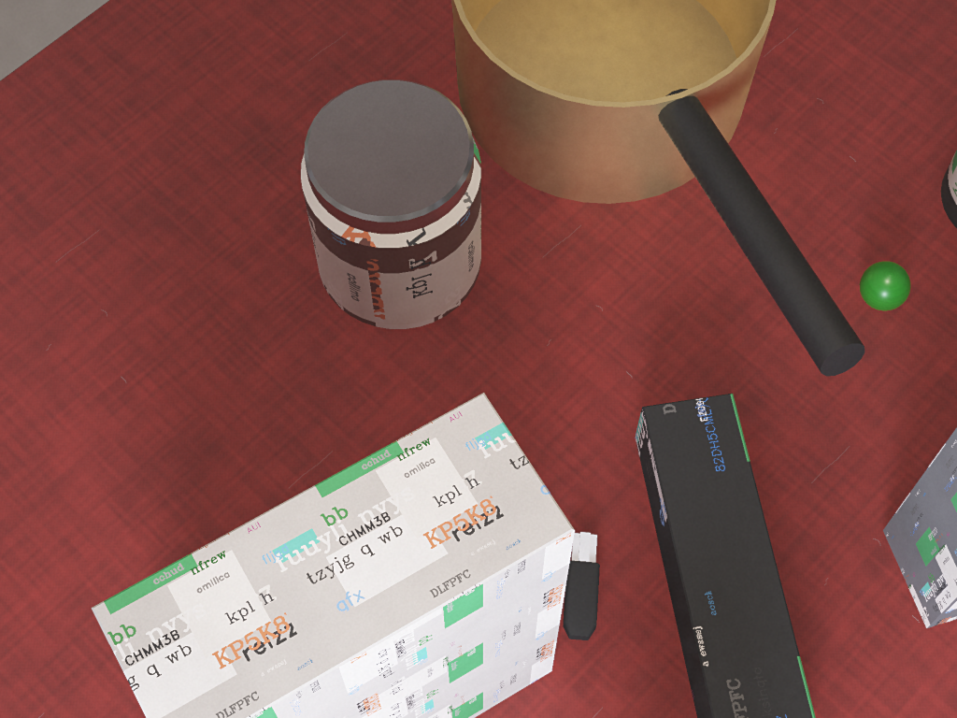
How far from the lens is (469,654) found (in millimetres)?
608

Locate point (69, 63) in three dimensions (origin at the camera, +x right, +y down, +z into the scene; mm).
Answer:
(-237, -171, 880)

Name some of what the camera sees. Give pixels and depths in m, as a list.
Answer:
- plug (581, 588): 0.731 m

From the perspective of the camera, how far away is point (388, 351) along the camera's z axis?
79.9cm

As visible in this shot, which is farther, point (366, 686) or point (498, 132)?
point (498, 132)

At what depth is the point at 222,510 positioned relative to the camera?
76.1cm

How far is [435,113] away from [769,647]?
0.966 feet

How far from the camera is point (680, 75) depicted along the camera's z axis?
0.87 m

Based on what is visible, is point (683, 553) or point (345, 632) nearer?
point (345, 632)

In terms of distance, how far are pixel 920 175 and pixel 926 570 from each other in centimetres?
24.4

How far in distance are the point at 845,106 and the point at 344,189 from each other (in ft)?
1.05

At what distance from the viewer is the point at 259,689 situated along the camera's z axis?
1.694 ft

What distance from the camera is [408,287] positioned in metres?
0.76

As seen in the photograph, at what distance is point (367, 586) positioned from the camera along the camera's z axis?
0.53 metres

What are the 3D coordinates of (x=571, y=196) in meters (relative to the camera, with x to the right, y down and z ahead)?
(0.051, -0.089, 0.836)

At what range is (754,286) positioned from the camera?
0.81 m

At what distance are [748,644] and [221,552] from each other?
10.59 inches

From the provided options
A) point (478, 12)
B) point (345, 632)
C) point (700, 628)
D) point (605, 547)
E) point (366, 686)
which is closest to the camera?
point (345, 632)
